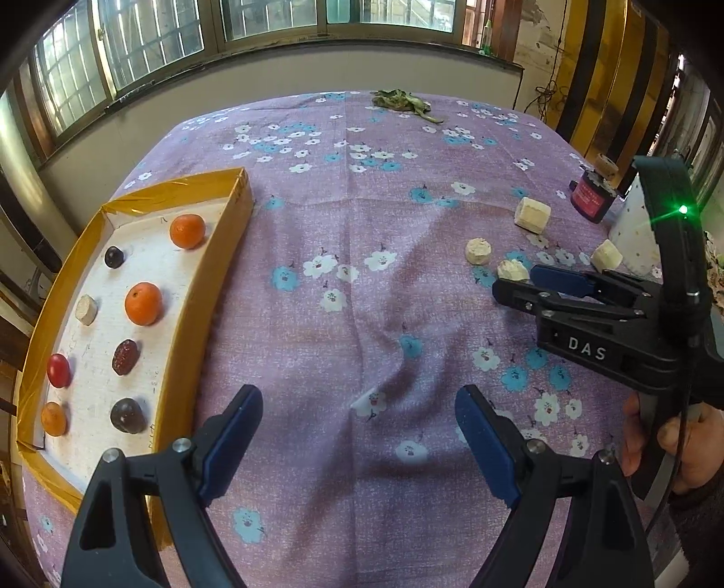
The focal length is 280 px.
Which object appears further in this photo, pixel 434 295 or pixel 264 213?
pixel 264 213

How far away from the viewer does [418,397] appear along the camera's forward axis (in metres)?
0.16

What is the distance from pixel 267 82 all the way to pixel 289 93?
114 mm

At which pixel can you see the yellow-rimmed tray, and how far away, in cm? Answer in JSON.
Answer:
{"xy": [216, 272], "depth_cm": 18.6}

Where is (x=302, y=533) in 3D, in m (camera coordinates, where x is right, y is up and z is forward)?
(-0.031, -0.125, 0.117)

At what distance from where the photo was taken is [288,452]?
0.470 feet

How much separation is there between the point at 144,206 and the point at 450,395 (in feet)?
1.22

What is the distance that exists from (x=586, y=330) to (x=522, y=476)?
0.08m

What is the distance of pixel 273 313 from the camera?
190mm

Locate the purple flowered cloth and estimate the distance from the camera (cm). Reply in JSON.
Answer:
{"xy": [362, 317], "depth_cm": 18.8}

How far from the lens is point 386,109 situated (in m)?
0.41

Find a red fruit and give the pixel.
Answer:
[58,371]

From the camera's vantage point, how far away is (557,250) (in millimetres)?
230

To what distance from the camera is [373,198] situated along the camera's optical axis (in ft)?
0.84

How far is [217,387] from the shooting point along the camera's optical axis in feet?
0.53

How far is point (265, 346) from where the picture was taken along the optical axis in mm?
178

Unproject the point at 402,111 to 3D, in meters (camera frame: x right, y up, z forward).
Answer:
(0.083, 0.363, 0.406)

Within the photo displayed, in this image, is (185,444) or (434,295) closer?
(185,444)

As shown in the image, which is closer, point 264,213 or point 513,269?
point 513,269

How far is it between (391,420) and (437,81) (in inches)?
52.80

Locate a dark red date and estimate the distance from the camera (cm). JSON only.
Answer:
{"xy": [124, 358], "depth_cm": 15.8}
